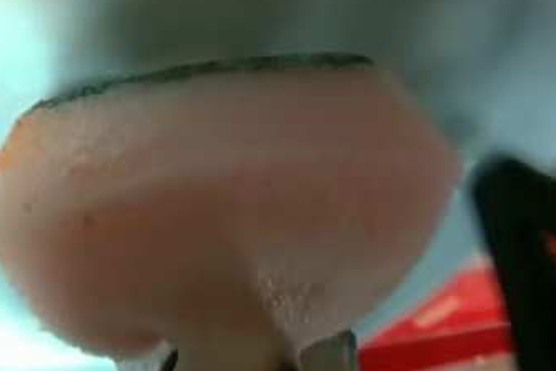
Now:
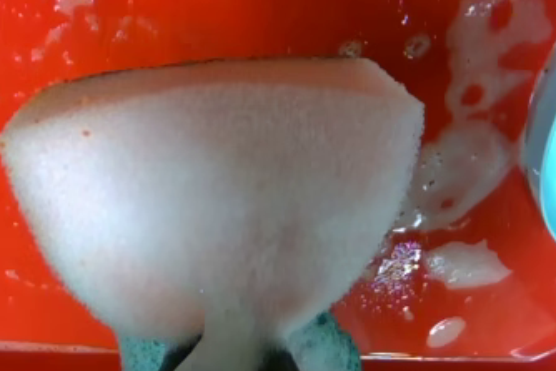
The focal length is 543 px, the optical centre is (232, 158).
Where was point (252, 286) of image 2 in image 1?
moved
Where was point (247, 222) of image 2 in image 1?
moved
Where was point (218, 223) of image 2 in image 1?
moved
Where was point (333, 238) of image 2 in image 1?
moved
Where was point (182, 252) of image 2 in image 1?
moved
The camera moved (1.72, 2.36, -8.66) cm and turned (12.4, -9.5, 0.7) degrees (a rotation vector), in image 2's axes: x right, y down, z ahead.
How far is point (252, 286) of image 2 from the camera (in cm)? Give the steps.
In image 1: it moved, so can't triangulate
Estimated depth ≈ 8.1 cm
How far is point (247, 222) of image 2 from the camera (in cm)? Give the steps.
In image 1: it moved, so can't triangulate
Estimated depth ≈ 8.0 cm
